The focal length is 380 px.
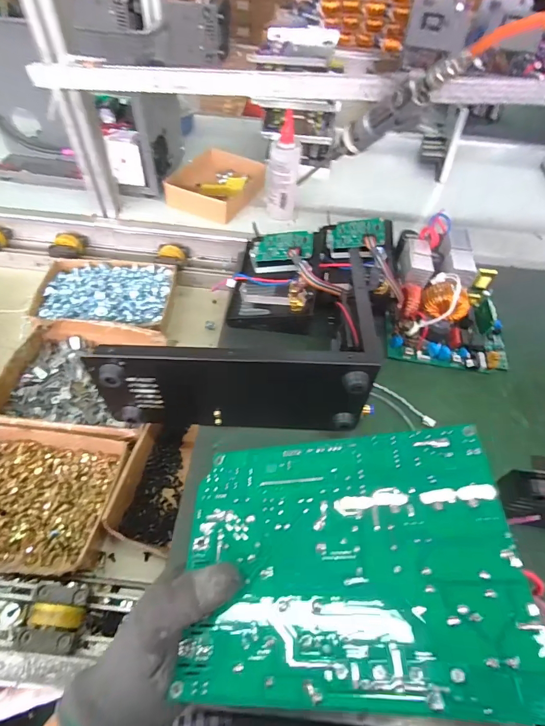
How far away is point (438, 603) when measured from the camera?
0.234 metres

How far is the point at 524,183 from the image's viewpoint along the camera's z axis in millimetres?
886

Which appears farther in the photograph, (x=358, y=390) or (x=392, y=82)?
(x=392, y=82)

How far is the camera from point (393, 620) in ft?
0.773

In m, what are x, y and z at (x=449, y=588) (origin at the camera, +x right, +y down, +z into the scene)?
(0.110, 0.141, 0.237)

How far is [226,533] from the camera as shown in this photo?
30.1 centimetres

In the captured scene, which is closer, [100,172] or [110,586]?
[110,586]

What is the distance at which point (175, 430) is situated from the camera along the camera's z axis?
523 millimetres

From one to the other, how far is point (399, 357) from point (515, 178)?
69.8 cm

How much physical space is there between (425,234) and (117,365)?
479 mm

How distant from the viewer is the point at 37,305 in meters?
0.620

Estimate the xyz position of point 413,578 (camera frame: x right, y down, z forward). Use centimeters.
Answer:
(9.1, 13.9, 24.6)

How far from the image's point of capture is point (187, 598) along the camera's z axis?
0.841ft

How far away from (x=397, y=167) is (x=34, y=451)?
91.2cm

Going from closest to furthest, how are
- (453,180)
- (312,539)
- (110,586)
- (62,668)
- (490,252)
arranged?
(312,539)
(62,668)
(110,586)
(490,252)
(453,180)

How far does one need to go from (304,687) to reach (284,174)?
67.9 centimetres

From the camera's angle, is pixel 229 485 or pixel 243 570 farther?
pixel 229 485

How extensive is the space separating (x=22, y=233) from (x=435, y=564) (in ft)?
2.722

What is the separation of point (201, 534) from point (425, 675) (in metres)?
0.174

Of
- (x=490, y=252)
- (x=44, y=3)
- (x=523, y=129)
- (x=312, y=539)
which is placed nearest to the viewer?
(x=312, y=539)

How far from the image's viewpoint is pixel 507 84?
1.512 feet

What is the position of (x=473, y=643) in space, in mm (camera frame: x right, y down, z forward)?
(114, 160, 217)

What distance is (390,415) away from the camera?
47.3 cm
